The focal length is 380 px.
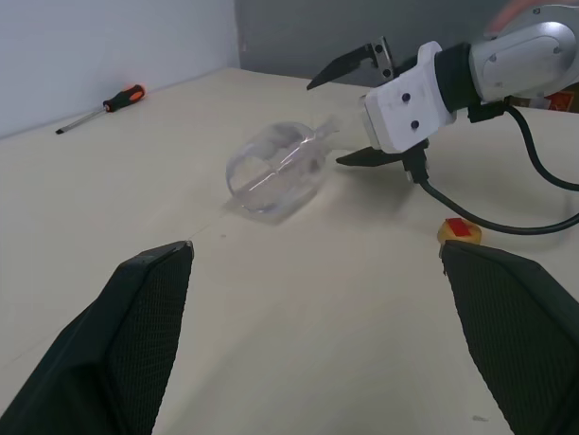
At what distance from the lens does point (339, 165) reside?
40.7 cm

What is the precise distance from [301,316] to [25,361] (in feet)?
0.578

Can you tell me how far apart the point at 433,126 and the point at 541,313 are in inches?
8.95

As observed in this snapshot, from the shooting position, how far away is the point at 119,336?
2.41 inches

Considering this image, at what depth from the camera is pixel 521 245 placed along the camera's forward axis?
0.282 m

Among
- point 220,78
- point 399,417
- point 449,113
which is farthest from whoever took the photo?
point 220,78

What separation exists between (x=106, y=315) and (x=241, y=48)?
0.900m

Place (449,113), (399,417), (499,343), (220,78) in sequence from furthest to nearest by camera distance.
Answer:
1. (220,78)
2. (449,113)
3. (399,417)
4. (499,343)

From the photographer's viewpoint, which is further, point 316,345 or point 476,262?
point 316,345

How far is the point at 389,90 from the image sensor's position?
25.1 centimetres

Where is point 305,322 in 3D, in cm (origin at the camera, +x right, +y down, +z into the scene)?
(1.0, 6.8, 24.1)

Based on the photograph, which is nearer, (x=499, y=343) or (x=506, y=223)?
(x=499, y=343)

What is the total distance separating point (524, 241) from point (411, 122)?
12.9cm

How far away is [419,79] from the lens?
10.14 inches

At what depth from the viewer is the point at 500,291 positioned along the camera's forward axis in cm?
7.6

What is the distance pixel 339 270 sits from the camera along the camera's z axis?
0.281 metres

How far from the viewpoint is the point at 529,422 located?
68mm

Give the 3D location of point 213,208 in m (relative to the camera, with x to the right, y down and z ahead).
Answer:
(-0.074, -0.008, 0.362)

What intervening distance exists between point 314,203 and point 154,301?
0.289 meters

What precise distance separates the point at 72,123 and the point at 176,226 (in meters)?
0.398

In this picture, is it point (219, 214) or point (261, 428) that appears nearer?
point (261, 428)

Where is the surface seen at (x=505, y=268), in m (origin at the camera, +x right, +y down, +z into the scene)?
(0.044, 0.010, 0.076)

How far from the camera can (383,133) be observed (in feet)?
0.859
